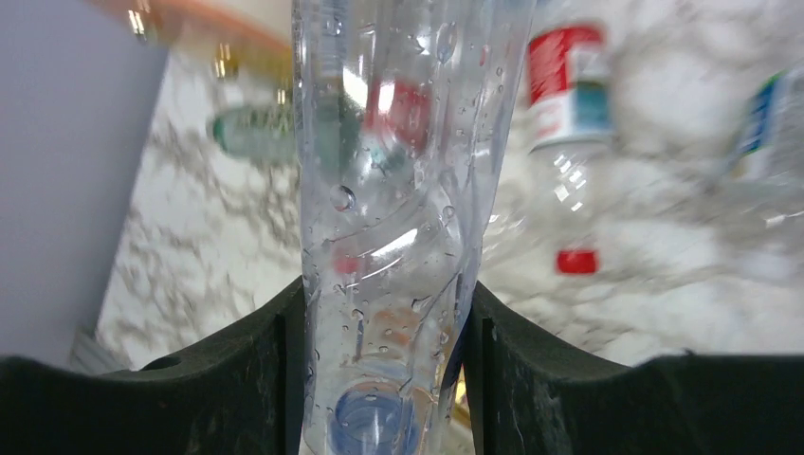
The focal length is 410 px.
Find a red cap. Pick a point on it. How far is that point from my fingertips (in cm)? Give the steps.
Where the fingertips would meet: at (386, 281), depth ≈ 14.9 cm
Red cap: at (576, 261), depth ≈ 34.8 cm
Ahead = object depth − fingertip depth = 34.8 − 14.9 = 19.9 cm
Right of the fingertips ≈ 15.3 cm
Down from the fingertips ≈ 0.8 cm
Total distance = √(ahead² + right² + down²) = √(19.9² + 15.3² + 0.8²) = 25.1 cm
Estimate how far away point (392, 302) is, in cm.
9.9
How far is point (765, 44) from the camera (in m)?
0.317
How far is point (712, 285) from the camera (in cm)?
32.4
